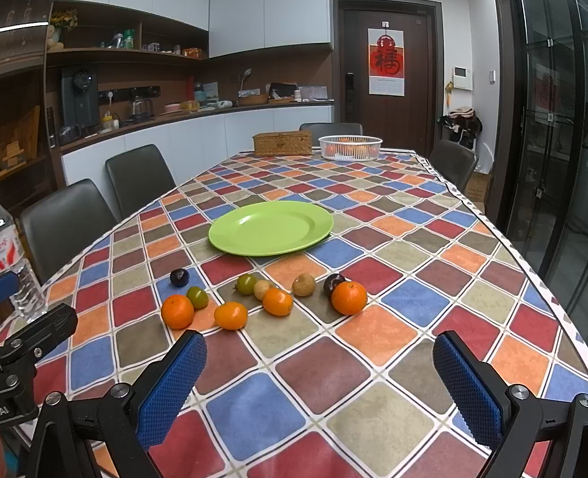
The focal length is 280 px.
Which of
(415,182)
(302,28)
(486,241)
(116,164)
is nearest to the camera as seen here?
(486,241)

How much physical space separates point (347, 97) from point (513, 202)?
1.69 metres

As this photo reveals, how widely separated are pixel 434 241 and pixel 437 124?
217.3 cm

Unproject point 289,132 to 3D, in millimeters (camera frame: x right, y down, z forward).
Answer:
(-24, -475, 1179)

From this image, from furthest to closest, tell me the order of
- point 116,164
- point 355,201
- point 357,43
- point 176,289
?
point 357,43 → point 116,164 → point 355,201 → point 176,289

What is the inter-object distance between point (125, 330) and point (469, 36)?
9.454 feet

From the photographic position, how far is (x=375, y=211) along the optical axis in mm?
555

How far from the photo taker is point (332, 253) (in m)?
0.42

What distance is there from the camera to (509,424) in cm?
4.3

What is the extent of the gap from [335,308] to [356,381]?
0.10 meters

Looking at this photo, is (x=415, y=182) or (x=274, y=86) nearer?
(x=415, y=182)

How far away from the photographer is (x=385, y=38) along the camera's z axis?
76.67 inches

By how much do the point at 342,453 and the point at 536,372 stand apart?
21.3 centimetres

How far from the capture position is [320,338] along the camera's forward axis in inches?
10.57

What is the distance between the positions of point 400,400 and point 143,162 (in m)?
1.40

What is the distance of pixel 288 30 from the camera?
66.64 inches

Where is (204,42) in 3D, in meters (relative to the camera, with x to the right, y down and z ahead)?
(-0.830, -1.719, 1.893)

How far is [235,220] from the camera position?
0.52 meters

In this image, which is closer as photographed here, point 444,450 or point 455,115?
point 444,450

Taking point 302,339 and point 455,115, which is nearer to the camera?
point 302,339

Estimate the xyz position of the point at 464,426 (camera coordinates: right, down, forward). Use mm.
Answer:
(135, 153, 155)

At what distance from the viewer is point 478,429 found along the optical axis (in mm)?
54

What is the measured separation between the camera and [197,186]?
2.761 feet
